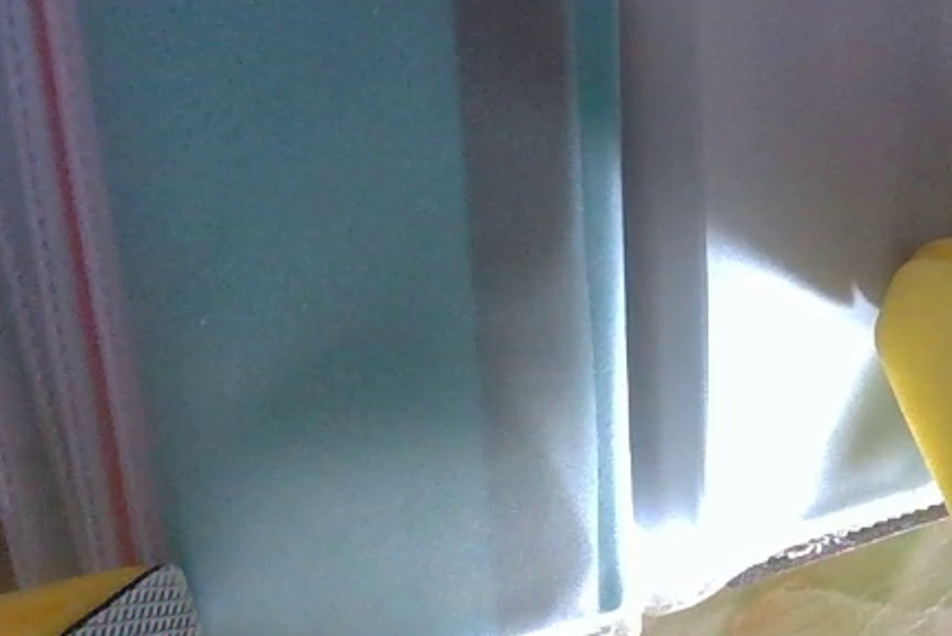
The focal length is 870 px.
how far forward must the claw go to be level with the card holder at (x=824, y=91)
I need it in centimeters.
5.1 centimeters
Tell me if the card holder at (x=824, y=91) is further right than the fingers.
Yes
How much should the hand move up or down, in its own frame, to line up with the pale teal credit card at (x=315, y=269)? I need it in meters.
0.029 meters up
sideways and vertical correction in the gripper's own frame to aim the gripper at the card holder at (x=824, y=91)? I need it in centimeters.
2.9 centimeters right, 3.7 centimeters up
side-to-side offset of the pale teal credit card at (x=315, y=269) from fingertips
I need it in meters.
0.032 meters left
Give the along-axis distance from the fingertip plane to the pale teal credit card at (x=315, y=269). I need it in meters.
0.013 meters
